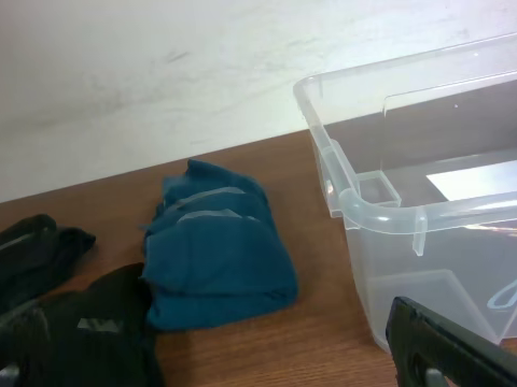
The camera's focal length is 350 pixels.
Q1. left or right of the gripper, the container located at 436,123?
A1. right

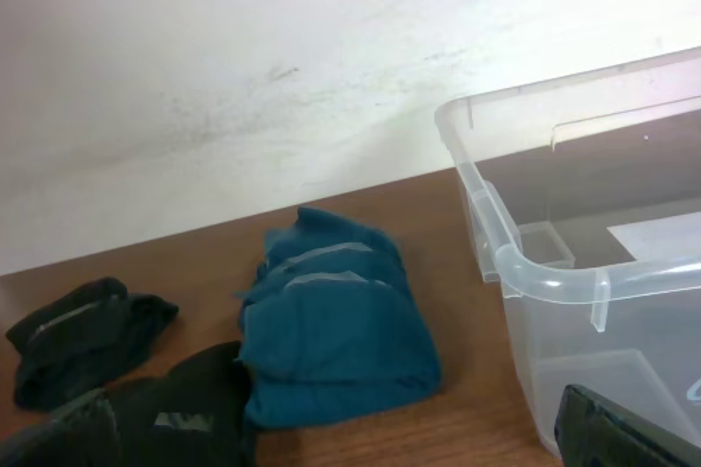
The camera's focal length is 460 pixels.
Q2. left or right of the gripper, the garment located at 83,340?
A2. left

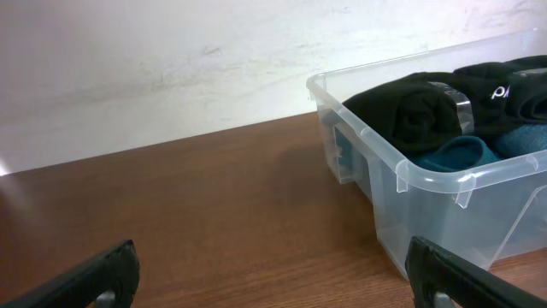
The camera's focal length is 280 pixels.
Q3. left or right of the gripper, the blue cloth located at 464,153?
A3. right

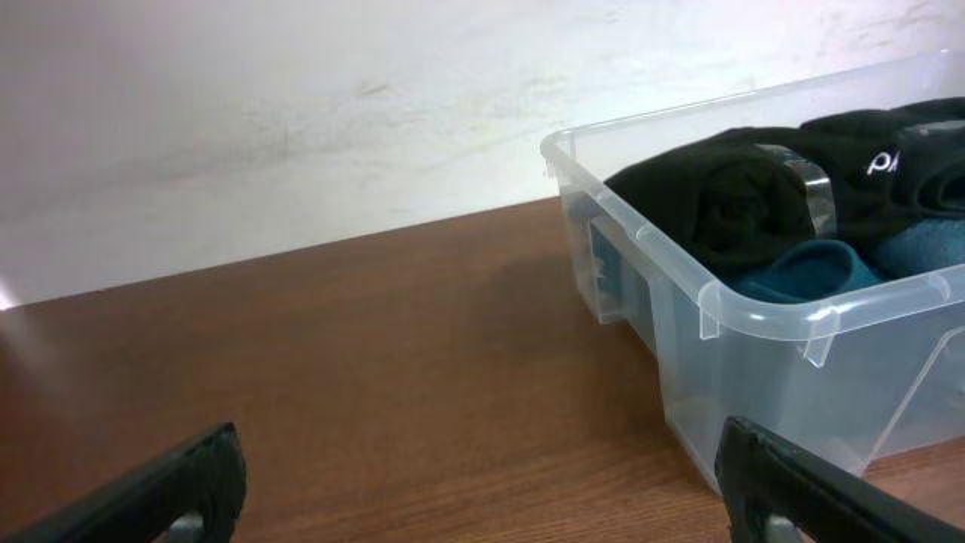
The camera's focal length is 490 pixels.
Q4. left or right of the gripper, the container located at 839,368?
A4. right

